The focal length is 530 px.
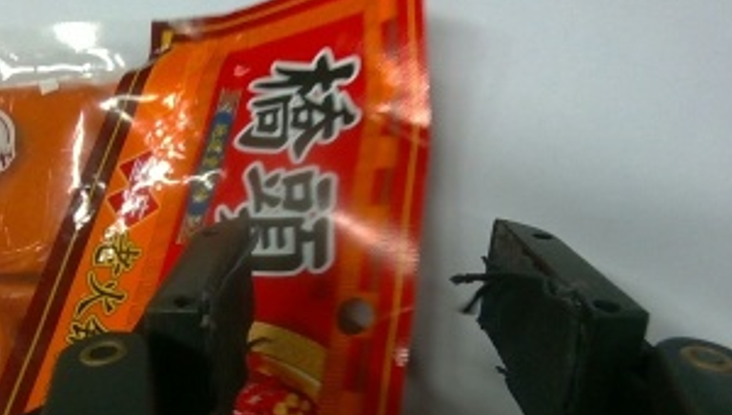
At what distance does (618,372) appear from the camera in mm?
70

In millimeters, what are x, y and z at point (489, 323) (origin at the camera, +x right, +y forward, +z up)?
(23, 104, -22)

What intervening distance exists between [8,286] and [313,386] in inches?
3.21

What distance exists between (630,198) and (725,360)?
6.8 cm

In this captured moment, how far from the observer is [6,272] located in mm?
124

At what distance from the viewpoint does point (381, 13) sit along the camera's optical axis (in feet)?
0.464

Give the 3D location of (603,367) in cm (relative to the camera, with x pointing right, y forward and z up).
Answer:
(3.0, 7.0, -2.1)

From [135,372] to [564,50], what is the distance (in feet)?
0.451

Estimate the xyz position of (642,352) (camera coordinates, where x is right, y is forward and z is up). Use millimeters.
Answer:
(35, 70, -19)

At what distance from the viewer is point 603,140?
0.449ft

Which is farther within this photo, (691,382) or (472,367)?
(472,367)

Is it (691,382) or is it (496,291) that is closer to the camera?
(691,382)

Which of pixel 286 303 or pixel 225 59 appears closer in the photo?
pixel 286 303

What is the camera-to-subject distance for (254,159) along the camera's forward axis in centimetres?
12.9

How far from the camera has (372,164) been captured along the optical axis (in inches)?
4.84

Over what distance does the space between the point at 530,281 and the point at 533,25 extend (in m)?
0.100

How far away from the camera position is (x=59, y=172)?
0.135 meters

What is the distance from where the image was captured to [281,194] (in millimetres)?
124

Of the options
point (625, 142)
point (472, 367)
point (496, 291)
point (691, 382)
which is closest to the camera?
point (691, 382)

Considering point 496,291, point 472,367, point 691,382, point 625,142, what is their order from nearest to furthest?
point 691,382 < point 496,291 < point 472,367 < point 625,142

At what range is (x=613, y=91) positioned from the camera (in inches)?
5.64

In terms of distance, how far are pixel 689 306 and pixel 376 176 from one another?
7.0cm
